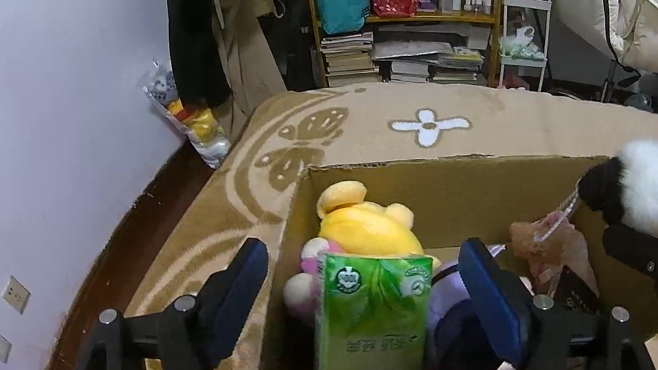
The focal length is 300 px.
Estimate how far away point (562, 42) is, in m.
1.113
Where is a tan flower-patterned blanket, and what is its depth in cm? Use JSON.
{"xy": [294, 132], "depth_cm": 45.6}
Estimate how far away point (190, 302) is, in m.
0.066
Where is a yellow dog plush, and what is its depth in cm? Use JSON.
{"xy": [366, 228], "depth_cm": 17.6}
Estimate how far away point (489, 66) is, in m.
1.064
